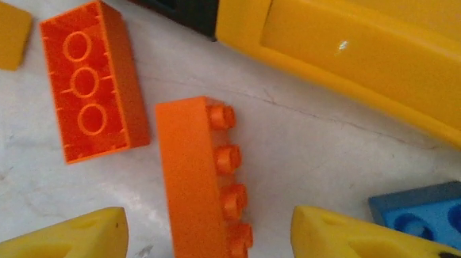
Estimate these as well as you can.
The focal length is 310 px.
[request] Which horizontal direction does the yellow-orange bin near (350, 41) take toward the orange legos in this image, right or left?
[reply] left
[request] Considering only the image's vertical axis, to reach the orange legos, which way does the yellow-orange bin near (350, 41) need to move?
[reply] down
